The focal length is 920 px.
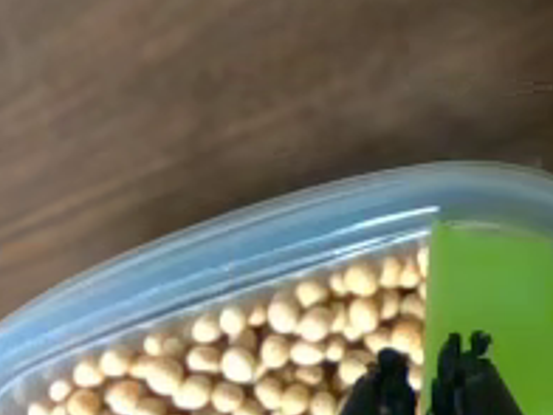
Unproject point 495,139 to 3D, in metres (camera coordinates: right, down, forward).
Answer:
(0.051, -0.016, 0.209)

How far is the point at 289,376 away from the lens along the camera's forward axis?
186mm

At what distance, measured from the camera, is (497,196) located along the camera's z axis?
142 mm

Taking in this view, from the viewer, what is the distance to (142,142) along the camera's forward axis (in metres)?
0.25

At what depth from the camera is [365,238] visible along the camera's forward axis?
153mm

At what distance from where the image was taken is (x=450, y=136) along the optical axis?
0.21 metres

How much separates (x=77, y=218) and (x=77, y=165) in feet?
0.05

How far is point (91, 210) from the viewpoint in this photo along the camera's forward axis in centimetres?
25.8

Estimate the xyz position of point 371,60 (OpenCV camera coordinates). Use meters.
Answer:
(0.023, -0.036, 0.221)

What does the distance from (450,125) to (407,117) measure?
0.01 metres

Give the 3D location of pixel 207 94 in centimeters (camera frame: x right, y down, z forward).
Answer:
(-1.7, -3.0, 24.0)

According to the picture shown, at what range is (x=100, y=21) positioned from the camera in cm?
25.3

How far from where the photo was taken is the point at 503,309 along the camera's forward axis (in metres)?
0.11

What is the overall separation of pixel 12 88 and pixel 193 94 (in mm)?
58

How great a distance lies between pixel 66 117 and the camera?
26.0 cm
